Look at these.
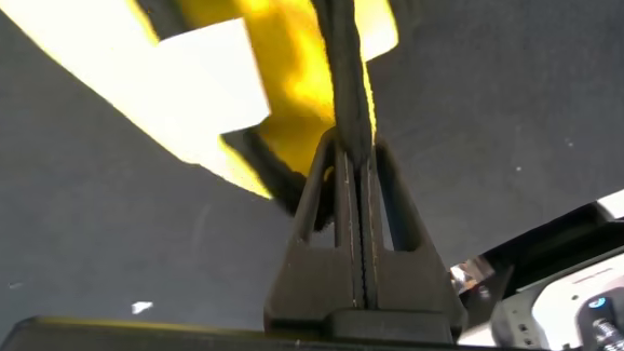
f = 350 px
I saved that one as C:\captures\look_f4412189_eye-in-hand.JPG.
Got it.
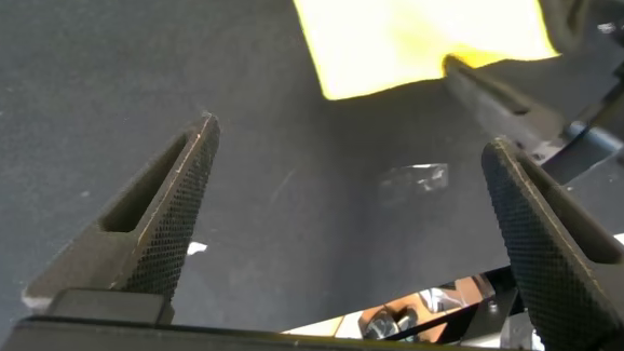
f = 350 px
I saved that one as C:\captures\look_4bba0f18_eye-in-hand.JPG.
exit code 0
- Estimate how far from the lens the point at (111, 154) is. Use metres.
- ~0.241 m
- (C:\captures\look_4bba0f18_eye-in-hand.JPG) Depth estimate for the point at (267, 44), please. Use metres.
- ~0.219 m
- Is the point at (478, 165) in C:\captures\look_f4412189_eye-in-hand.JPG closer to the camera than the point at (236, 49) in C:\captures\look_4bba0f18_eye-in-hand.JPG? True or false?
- false
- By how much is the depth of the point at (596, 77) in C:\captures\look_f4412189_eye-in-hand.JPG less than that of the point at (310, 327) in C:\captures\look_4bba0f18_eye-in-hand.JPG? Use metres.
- 0.124 m
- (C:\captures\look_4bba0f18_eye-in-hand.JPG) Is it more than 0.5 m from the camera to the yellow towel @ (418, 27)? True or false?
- false
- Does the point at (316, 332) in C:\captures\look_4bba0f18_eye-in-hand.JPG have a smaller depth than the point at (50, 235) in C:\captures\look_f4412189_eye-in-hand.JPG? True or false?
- false
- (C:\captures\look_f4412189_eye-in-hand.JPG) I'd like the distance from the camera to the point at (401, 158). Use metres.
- ~0.253 m
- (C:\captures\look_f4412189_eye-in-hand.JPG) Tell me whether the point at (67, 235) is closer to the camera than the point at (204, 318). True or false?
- true
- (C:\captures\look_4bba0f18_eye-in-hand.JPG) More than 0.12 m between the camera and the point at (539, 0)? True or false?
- true
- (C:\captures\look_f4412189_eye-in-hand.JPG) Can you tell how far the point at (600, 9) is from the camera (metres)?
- ~0.214 m
